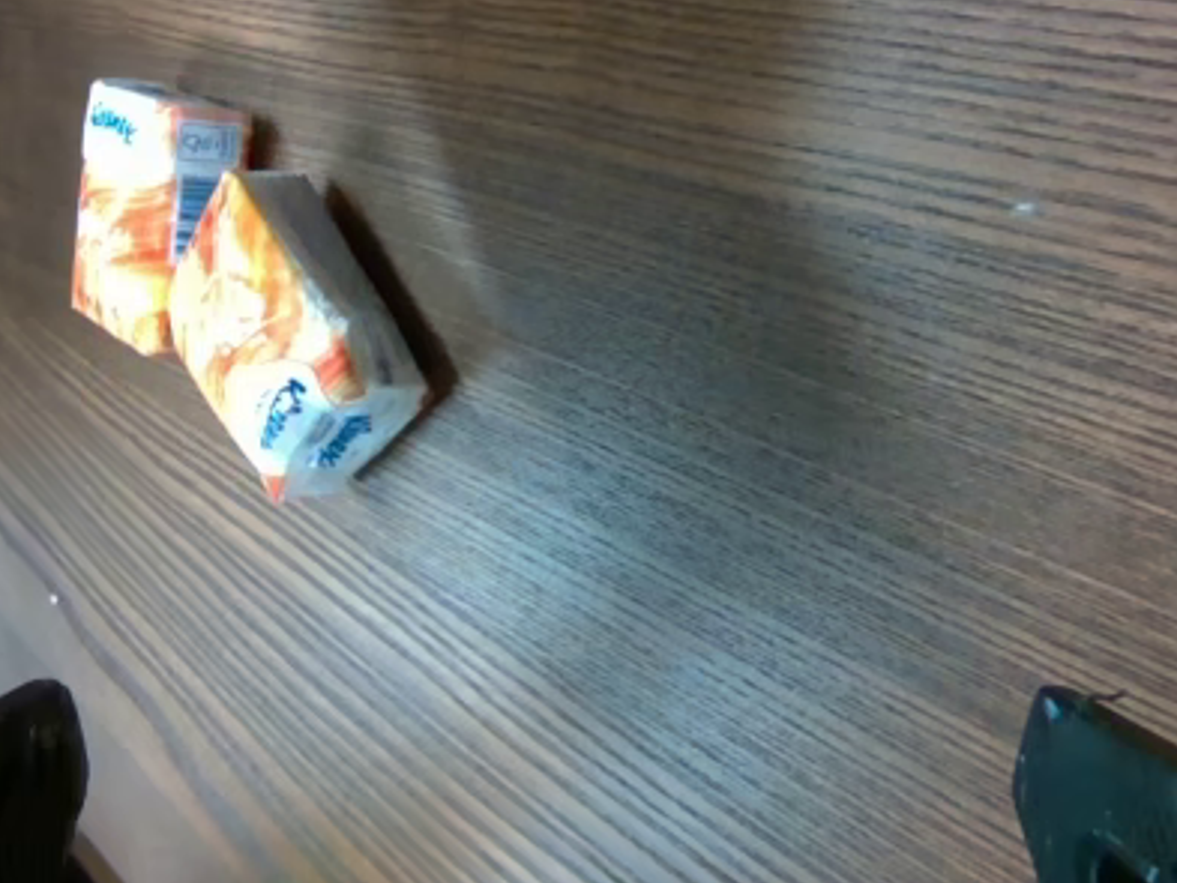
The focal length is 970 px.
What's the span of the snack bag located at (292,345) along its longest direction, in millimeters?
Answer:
75mm.
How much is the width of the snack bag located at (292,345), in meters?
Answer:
0.052m wide.
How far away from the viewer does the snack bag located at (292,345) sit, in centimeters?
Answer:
Looks like 23.0cm.
